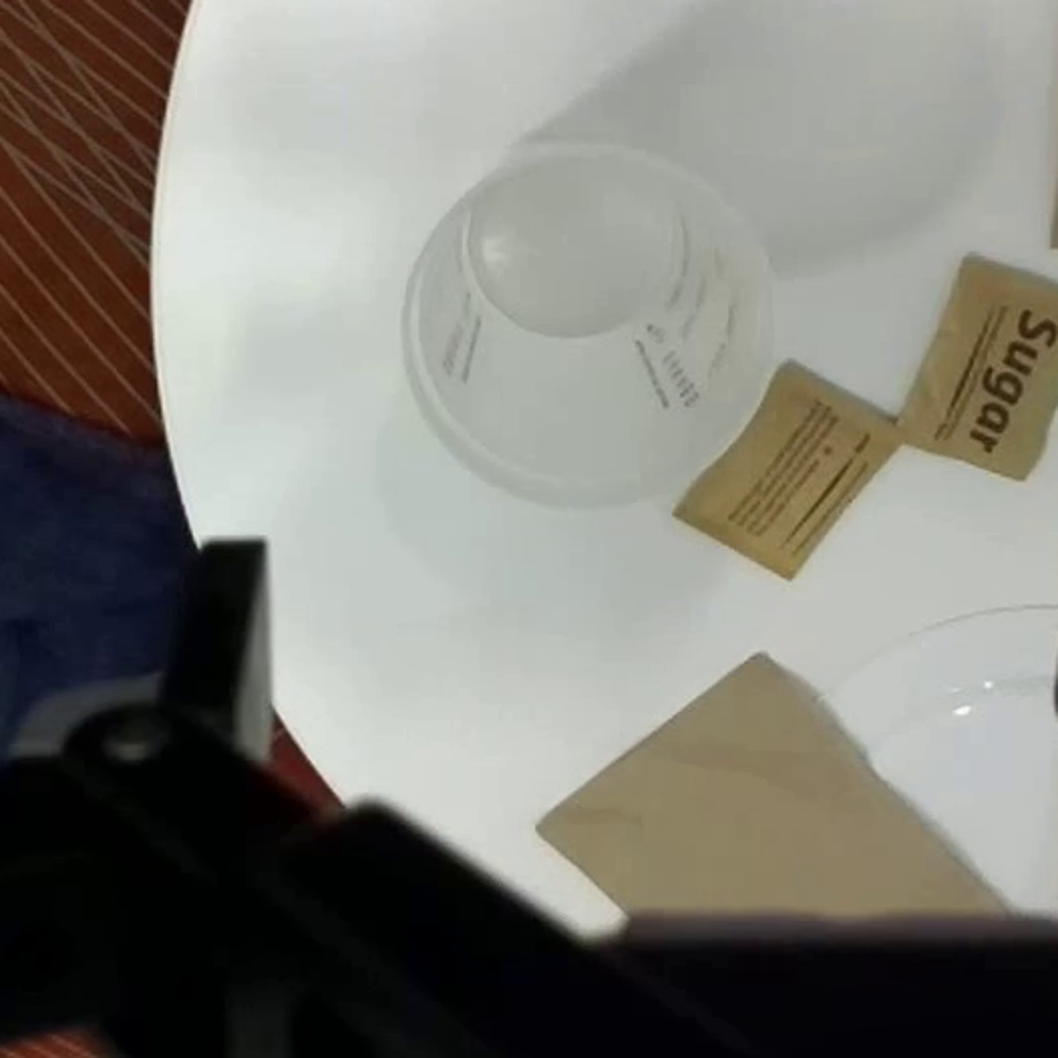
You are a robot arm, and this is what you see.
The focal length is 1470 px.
1. Jaw opening for the cup? Measure in cm. Number only.
11.8
2. What's the distance to the cup from the camera position? Measure in cm. Number only.
47.6
